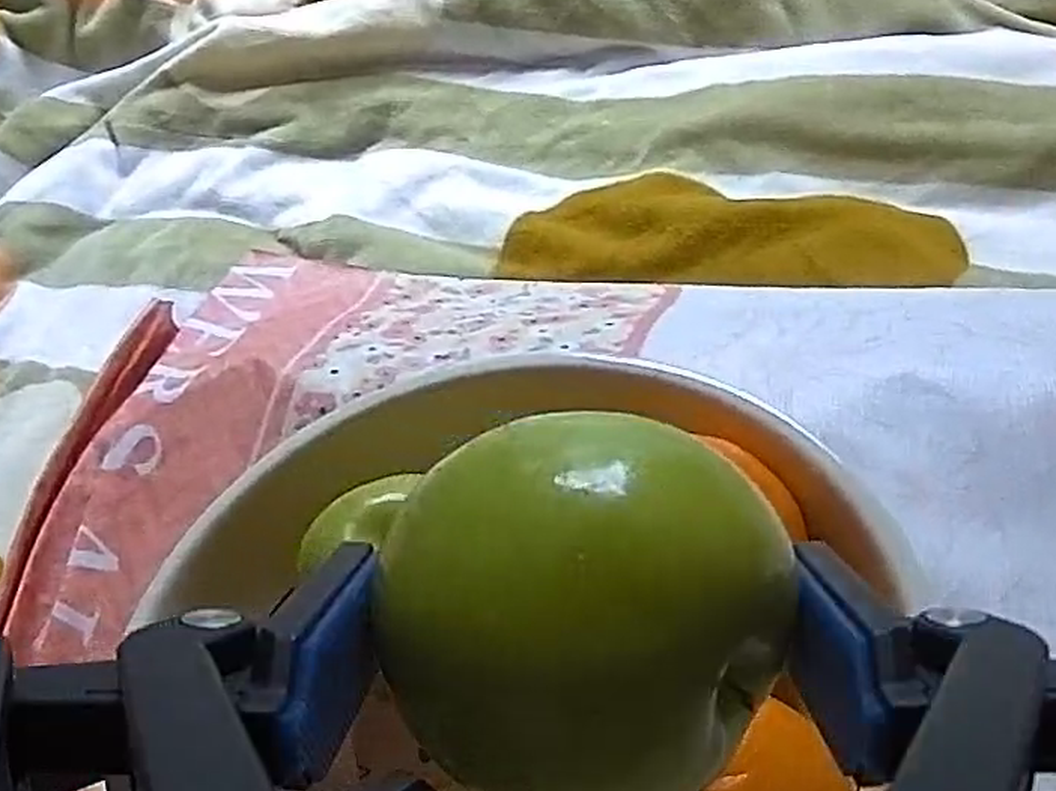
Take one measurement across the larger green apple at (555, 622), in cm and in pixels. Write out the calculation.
Real span: about 4.8 cm
Endpoints: (405, 726), (756, 485)
Span in pixels = sqrt((756 - 405)^2 + (726 - 485)^2) = 426 px
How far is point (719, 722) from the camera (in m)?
0.12
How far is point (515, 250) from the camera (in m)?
0.65
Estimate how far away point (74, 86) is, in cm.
88.6
